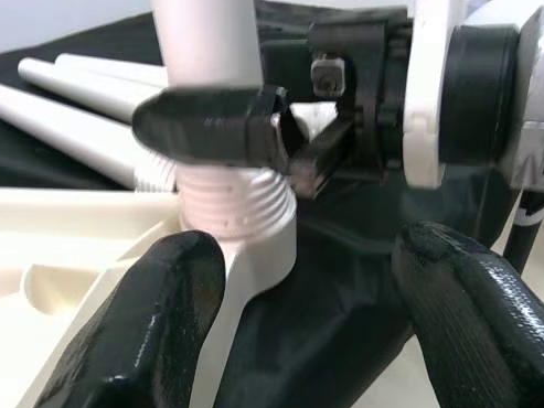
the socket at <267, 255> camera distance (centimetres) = 21
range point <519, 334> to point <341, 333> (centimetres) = 16
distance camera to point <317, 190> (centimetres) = 14
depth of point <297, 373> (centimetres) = 20
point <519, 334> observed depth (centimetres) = 6
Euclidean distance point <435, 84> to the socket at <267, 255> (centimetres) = 11
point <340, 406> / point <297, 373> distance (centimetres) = 3
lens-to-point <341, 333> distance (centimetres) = 22
